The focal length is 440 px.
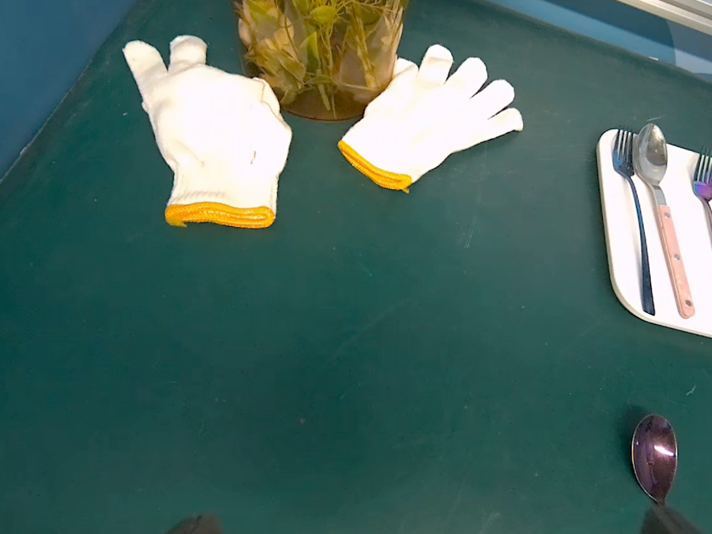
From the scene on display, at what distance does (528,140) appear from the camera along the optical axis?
1.335ft

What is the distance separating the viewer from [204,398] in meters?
0.292

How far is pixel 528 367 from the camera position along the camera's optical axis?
1.017 ft

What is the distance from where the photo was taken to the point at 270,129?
1.183 feet

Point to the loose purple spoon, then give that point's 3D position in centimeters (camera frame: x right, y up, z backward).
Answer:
(652,460), at (20.7, -12.7, -27.4)

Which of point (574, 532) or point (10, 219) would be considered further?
point (10, 219)

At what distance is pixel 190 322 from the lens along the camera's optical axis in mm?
311

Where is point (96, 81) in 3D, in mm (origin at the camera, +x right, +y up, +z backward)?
(-203, 141, -393)

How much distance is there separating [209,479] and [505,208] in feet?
0.936

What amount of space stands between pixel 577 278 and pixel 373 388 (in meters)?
0.194

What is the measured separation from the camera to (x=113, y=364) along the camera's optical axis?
0.298 metres

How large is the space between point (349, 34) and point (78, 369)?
27.8 cm

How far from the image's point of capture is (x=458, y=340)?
0.316 m

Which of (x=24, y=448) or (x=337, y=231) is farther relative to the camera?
(x=337, y=231)

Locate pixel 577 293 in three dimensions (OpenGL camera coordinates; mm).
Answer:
(187, -21, -338)

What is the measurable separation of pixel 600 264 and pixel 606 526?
0.190 meters

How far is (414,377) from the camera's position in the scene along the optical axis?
0.303 metres

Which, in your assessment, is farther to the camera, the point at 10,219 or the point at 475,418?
the point at 10,219
